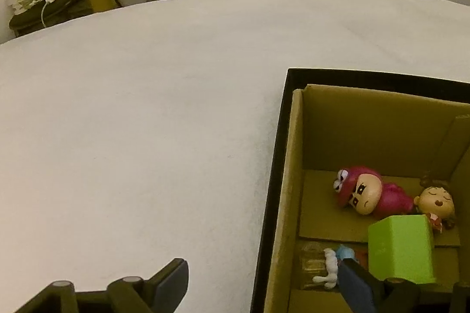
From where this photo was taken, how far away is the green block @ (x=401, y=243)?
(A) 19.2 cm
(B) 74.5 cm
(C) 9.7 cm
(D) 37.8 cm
A
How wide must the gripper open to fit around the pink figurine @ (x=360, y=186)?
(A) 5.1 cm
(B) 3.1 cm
B
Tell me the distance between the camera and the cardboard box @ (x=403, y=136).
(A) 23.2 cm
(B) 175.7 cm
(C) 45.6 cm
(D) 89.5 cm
A
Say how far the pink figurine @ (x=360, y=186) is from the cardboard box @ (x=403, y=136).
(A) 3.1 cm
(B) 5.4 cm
B
